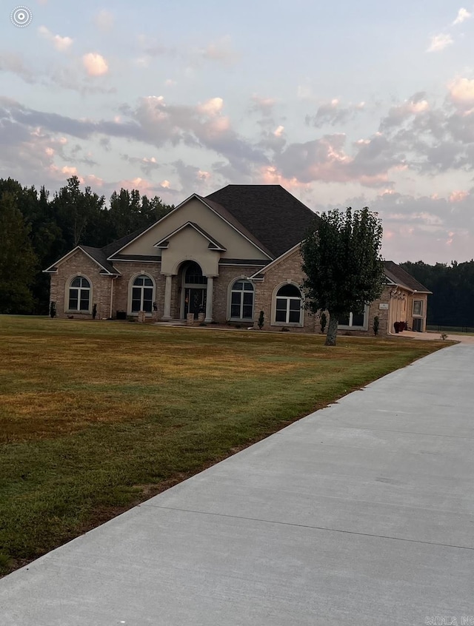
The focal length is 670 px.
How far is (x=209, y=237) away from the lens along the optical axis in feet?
148

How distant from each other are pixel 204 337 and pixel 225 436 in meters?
22.6

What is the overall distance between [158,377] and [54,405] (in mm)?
4124

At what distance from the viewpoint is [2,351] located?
19.5 metres

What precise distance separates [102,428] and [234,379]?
594 cm

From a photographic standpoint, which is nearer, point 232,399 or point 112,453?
point 112,453

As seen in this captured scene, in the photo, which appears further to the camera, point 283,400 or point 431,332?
point 431,332

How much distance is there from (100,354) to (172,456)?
13119 millimetres

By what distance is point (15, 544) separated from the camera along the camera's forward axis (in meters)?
4.50

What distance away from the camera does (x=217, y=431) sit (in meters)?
8.55

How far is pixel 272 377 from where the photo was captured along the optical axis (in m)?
15.1

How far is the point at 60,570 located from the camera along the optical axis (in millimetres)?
4062

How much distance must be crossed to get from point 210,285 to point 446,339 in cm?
1563

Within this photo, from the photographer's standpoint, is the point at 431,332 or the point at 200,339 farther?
the point at 431,332

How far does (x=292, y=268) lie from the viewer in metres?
42.1

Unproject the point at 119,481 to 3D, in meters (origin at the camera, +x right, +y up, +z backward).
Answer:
(-1.07, -1.54, -6.12)

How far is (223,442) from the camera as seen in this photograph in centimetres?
798

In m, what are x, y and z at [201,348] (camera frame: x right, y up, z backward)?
(-1.26, -1.26, -23.55)

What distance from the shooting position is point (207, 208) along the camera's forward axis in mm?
45750

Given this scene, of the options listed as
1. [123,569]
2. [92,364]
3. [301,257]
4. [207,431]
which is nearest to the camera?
[123,569]

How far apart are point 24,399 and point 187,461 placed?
4.70m

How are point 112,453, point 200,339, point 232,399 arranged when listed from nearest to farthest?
1. point 112,453
2. point 232,399
3. point 200,339

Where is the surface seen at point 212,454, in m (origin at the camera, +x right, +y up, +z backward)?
(-0.27, -1.56, -7.39)
